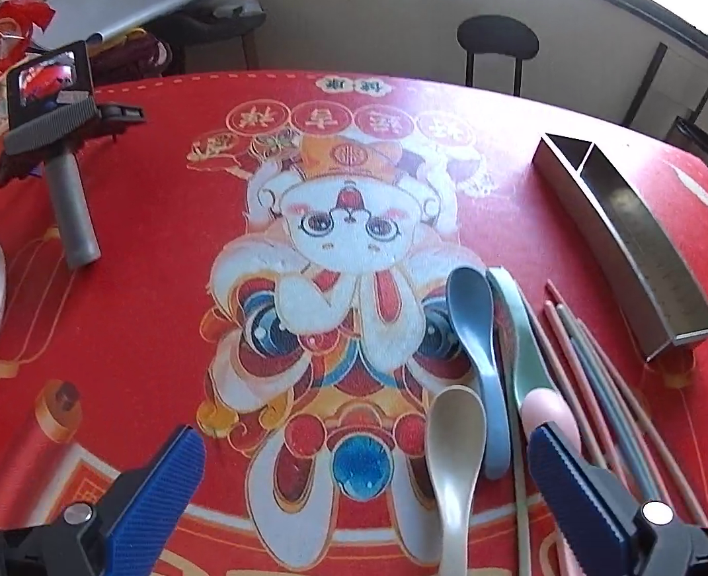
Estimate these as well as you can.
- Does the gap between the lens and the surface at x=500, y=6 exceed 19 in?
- yes
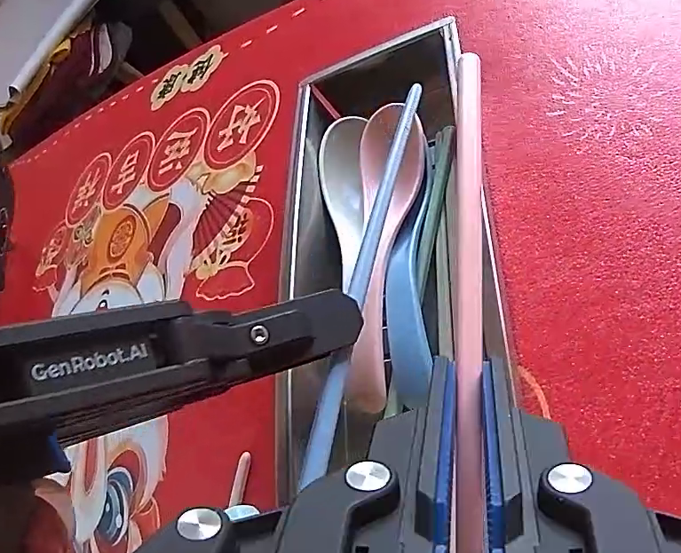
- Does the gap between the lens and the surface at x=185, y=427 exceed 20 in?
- no
